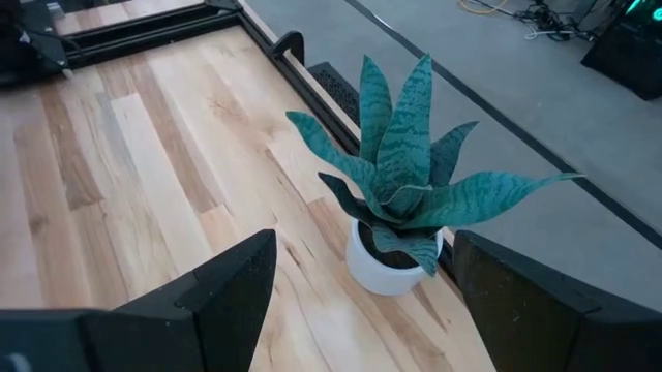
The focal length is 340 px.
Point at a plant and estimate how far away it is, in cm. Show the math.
Pixel: (403, 168)
Edge pixels: (365, 58), (481, 221)
Apparent size = √((481 − 365)² + (221 − 58)²) = 200 px
True size ≈ 16.9 cm
Distance = focal length × true size ÷ apparent size = 340 × 16.9 ÷ 200 = 28.7 cm
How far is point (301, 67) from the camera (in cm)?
58.2
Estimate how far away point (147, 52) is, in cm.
59.7
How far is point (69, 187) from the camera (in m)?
0.433
